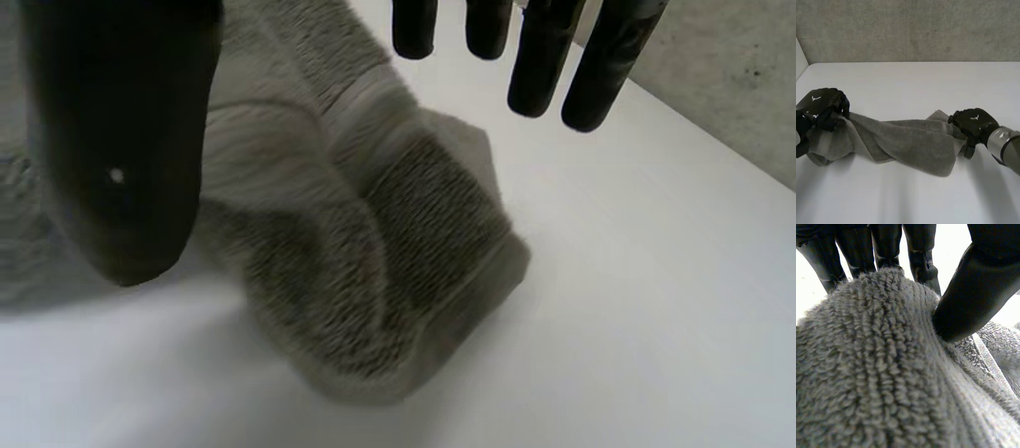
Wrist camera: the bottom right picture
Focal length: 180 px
Prompt: Estimate how far from the lens the point at 950,252 is. (Unit: cm) Answer in JSON.
Response: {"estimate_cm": 87.4}

Prompt: Of the two, the point at 946,266 and the point at 797,262, which is closest to the camera? Answer in JSON.
Response: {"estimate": "point at 797,262"}

Prompt: Which one's nearer, the point at 813,274 or the point at 954,240? Answer in JSON.
Response: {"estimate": "point at 813,274"}

Prompt: What's the z-distance of the point at 1015,299 from the camera (cm)? Answer in JSON.
Response: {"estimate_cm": 77.0}

Prompt: Q: distance between the point at 954,240 and the point at 946,266 (cm)? Answer in JSON.
Response: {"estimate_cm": 13.3}

